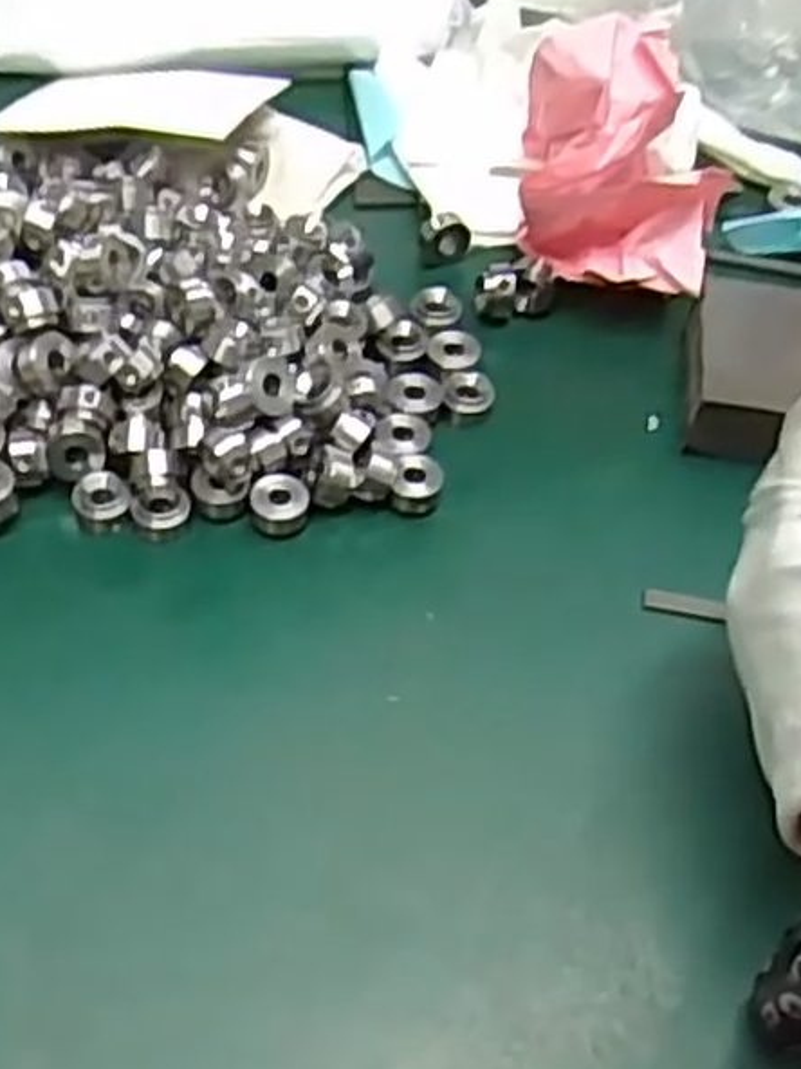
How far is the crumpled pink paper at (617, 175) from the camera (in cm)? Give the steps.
Edge pixels: (619, 13), (619, 284)
True size ≈ 10.4 cm
Size in pixels = 284 − 13 = 271 px
Focal length ≈ 1240 px
Distance from the camera = focal length × true size / size in pixels = 1240 × 10.4 / 271 = 47.6 cm
